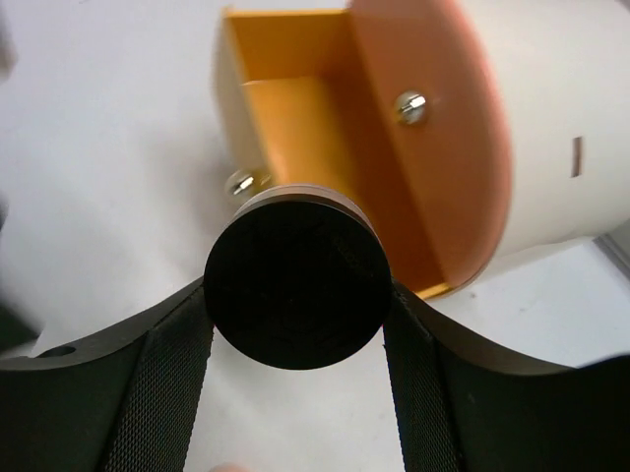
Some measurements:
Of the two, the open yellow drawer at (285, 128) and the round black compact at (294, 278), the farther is the open yellow drawer.
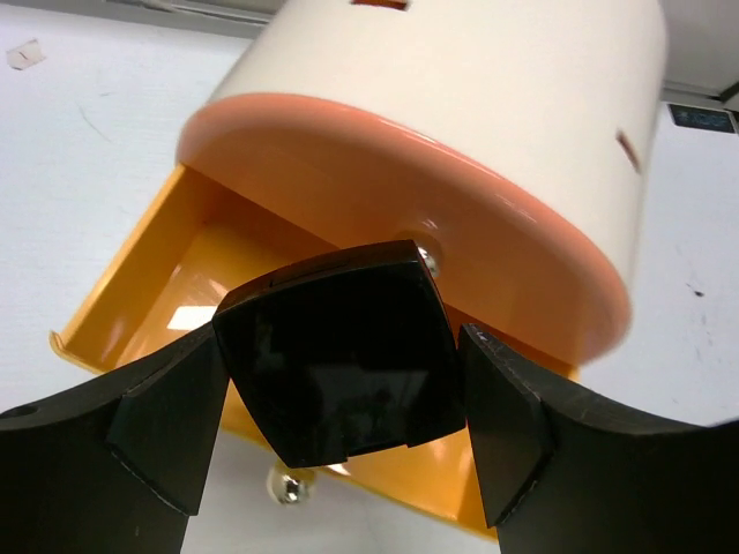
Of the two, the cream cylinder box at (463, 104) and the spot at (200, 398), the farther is the cream cylinder box at (463, 104).
